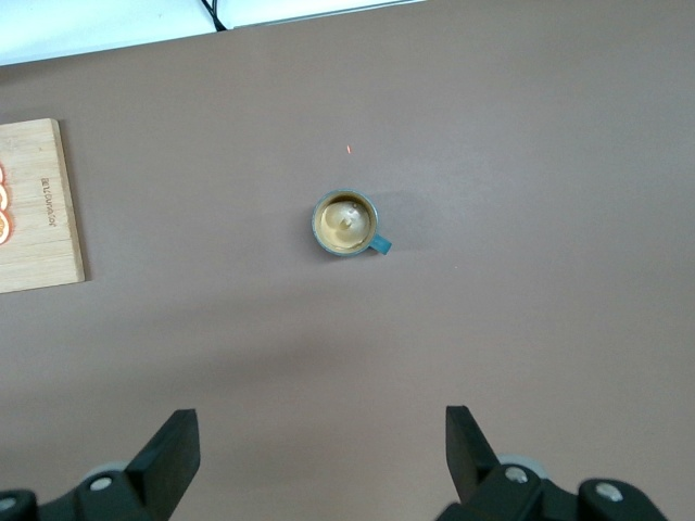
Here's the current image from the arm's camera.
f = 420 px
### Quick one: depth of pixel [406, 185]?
Roughly 23.8 inches from the viewpoint.

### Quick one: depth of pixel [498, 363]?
Roughly 24.3 inches from the viewpoint.

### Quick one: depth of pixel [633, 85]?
Roughly 23.3 inches from the viewpoint.

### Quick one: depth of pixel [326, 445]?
Roughly 24.8 inches from the viewpoint.

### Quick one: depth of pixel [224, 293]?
Roughly 24.3 inches from the viewpoint.

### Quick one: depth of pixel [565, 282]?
Roughly 24.0 inches from the viewpoint.

